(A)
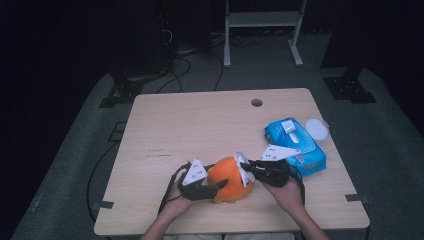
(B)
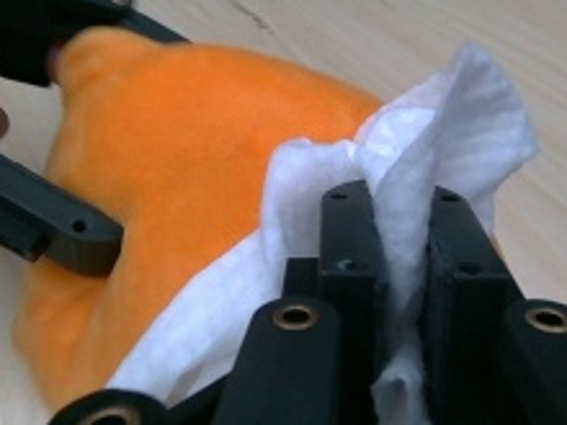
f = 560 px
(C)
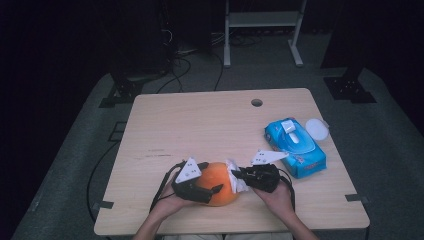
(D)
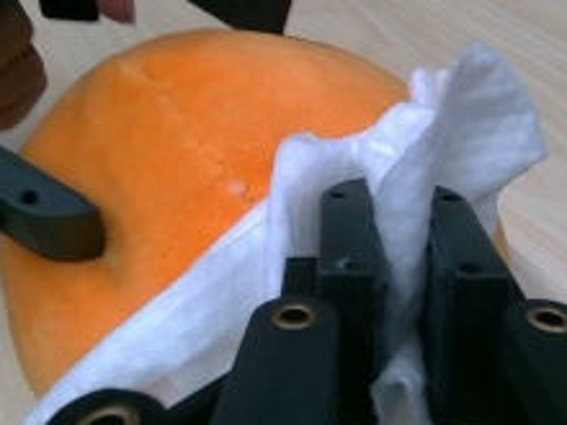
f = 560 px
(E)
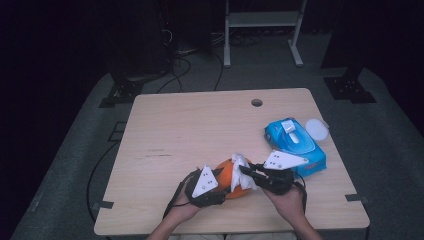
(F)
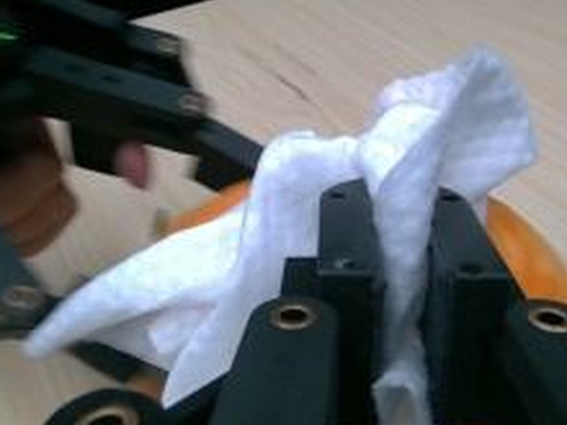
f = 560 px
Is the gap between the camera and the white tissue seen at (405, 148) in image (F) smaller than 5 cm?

No

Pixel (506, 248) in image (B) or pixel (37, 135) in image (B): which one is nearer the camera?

Pixel (506, 248) in image (B)

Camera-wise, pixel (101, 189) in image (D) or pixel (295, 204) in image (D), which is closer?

Pixel (295, 204) in image (D)

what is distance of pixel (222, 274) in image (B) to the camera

9.7 cm

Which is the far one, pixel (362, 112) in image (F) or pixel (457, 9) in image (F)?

Pixel (457, 9) in image (F)

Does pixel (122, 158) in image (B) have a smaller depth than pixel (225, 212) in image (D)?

No

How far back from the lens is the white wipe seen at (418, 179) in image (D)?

8.9 cm

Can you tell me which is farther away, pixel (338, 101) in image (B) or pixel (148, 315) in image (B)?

Pixel (338, 101) in image (B)

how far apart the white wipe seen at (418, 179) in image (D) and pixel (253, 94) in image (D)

4.2 cm

